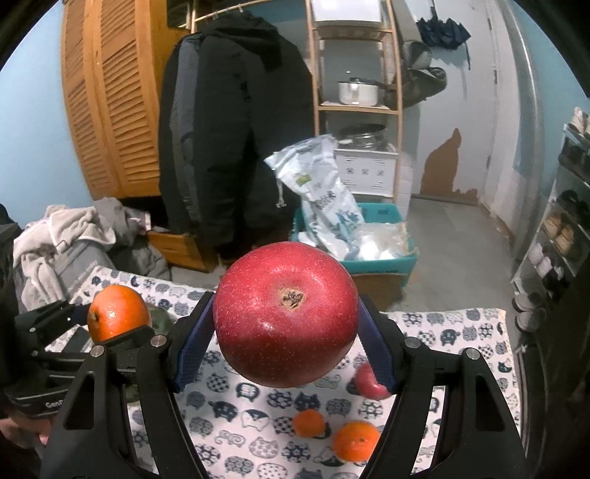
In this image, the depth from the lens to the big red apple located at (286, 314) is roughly 0.09 m.
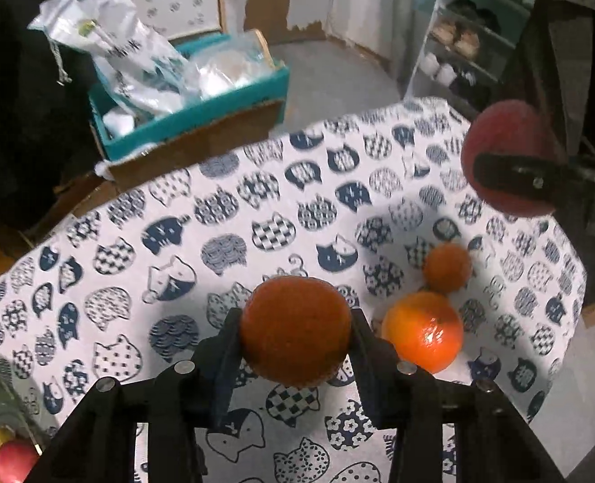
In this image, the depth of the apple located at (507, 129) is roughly 0.10 m.
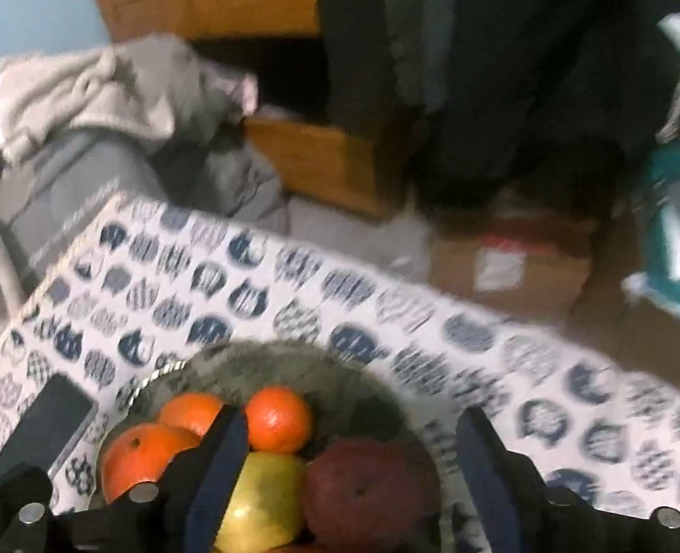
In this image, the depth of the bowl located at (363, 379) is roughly 0.29 m.
